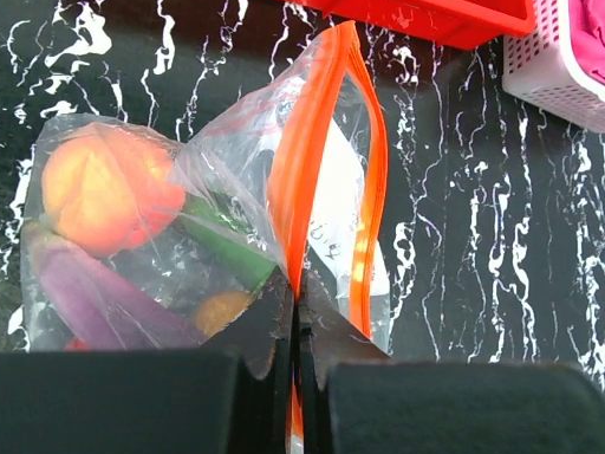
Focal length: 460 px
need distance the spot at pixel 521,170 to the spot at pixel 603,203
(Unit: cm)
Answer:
17.0 centimetres.
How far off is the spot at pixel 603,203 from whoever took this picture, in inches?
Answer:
24.4 inches.
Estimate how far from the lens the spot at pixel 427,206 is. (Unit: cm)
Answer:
46.3 centimetres.
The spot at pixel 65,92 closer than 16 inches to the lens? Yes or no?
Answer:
Yes.
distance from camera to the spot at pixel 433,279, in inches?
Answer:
17.9 inches.
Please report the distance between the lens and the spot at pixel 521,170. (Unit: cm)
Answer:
54.4 centimetres.
